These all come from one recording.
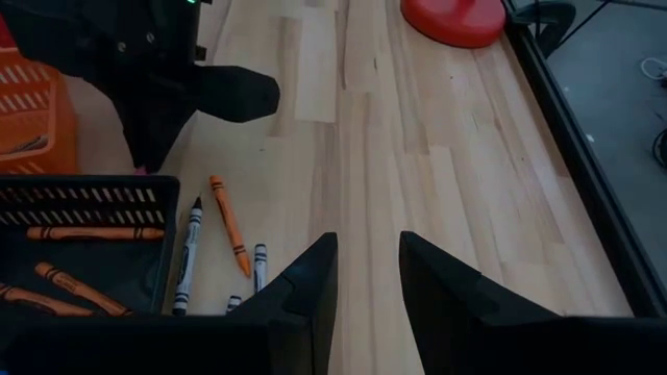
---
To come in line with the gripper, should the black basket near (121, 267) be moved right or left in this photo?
right

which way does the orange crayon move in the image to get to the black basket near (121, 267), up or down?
down

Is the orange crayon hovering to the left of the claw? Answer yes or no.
yes

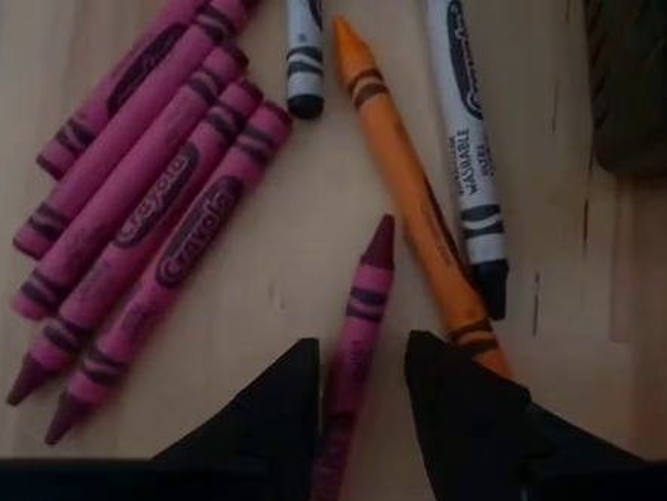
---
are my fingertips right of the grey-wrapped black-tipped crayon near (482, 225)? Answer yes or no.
no

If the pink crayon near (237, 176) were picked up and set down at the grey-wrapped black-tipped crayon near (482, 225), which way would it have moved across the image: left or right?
right

